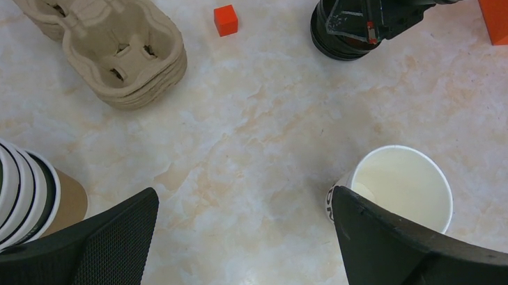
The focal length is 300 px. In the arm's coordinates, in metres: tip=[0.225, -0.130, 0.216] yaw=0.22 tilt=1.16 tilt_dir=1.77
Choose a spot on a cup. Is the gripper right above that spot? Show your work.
Cup: at (396, 178)
Going straight down, the gripper lands at: (235, 222)
Error right in the picture: about 0.159 m
Error up in the picture: about 0.038 m
Picture right, in the arm's axes = (cos(yaw), sin(yaw)) = (cos(0.22), sin(0.22)) = (0.976, 0.218)
Picture up, in the arm's axes = (-sin(yaw), cos(yaw)) = (-0.218, 0.976)
Move = error right * picture right + error up * picture up = 0.159 * (0.976, 0.218) + 0.038 * (-0.218, 0.976) = (0.147, 0.072) m
New position = tip + move = (0.225, -0.130) + (0.147, 0.072) = (0.372, -0.058) m
Distance to move = sqrt(0.147^2 + 0.072^2) = 0.164 m
Lined up (within 0.02 m)? 0.164 >= 0.02, so no
